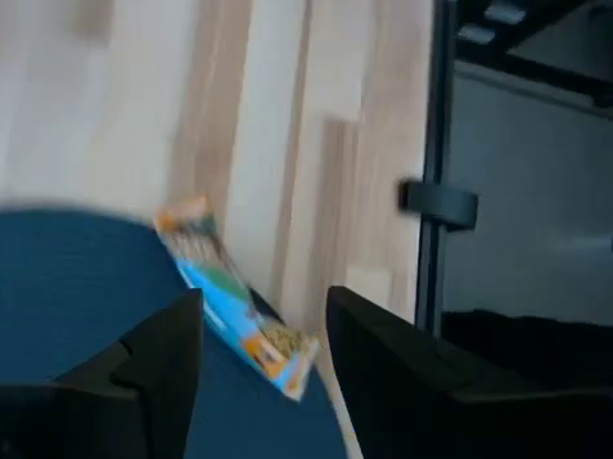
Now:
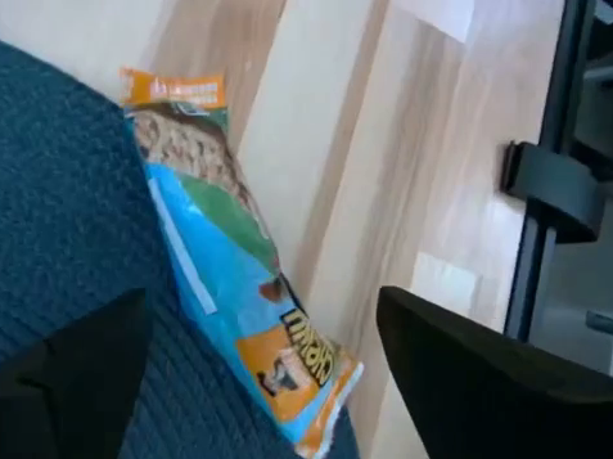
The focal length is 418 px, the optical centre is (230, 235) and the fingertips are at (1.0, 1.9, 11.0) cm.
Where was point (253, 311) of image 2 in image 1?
[243, 326]
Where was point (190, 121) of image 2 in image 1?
[193, 233]
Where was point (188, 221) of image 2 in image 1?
[202, 287]
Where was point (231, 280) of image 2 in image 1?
[231, 313]
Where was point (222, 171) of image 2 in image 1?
[215, 256]
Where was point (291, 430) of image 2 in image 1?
[278, 382]
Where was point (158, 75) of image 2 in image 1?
[172, 205]
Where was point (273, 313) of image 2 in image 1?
[254, 325]
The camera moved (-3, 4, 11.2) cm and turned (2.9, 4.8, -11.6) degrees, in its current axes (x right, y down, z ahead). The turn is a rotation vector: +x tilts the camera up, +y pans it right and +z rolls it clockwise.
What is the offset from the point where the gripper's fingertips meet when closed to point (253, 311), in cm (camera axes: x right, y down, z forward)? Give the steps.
Match in image 1: (243, 326)
Lens distortion: small
With the camera's turn undone = (243, 326) rotated by (-2.9, -4.8, 11.6) degrees = (187, 346)
Disparity in x = 187 - 253 = -66 px
Pixels from centre = 187 - 230 = -43 px
Depth = (focal length × move right - pixels from centre × move ahead) / disparity = (418 × (-3) - (-43) × 11.2) / (-66) = (-1254 - (-481.6)) / (-66) = -772.4 / (-66) = 11.7 cm
Right of the camera = (x - centre x) × depth / focal length = (253 - 230) × 11.7 / 418 = 0.6 cm
Down from the camera = (y - centre y) × depth / focal length = (311 - 235) × 11.7 / 418 = 2.1 cm
Offset = (right, down, depth) - fingertips = (0.6, 2.1, 11.7) - (1.0, 1.9, 11.0) = (-0.4, 0.2, 0.7) cm
Between the fingers? maybe
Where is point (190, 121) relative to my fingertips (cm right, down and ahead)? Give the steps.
Match in image 1: (193, 233)
Lens distortion: small
With the camera's turn undone = (193, 233) rotated by (-2.9, -4.8, 11.6) degrees = (157, 243)
Disparity in y = 243 - 121 = 122 px
Pixels from centre = 243 - 235 = 8 px
Depth = (focal length × move down - pixels from centre × move ahead) / disparity = (418 × 4 - 8 × 11.2) / 122 = (1672 - 89.6) / 122 = 1582.4 / 122 = 13.0 cm
Right of the camera = (x - centre x) × depth / focal length = (190 - 230) × 13.0 / 418 = -1.2 cm
Down from the camera = (y - centre y) × depth / focal length = (121 - 235) × 13.0 / 418 = -3.5 cm
Offset = (right, down, depth) - fingertips = (-1.2, -3.5, 13.0) - (1.0, 1.9, 11.0) = (-2.2, -5.4, 2.0) cm
Between the fingers? no
